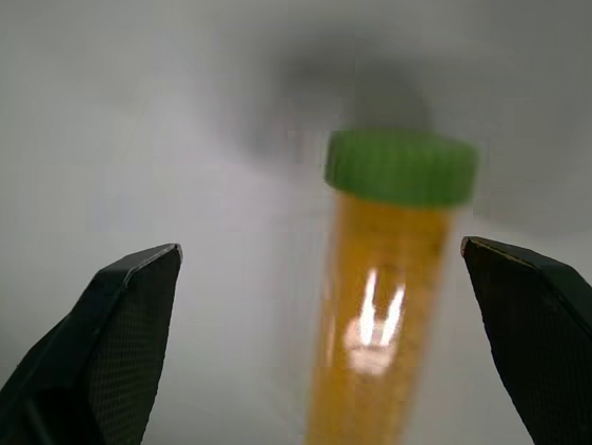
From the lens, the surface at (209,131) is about 0.131 metres away.
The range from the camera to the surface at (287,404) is 0.150 metres.
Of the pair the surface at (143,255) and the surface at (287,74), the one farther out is the surface at (287,74).
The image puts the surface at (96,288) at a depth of 0.069 metres.
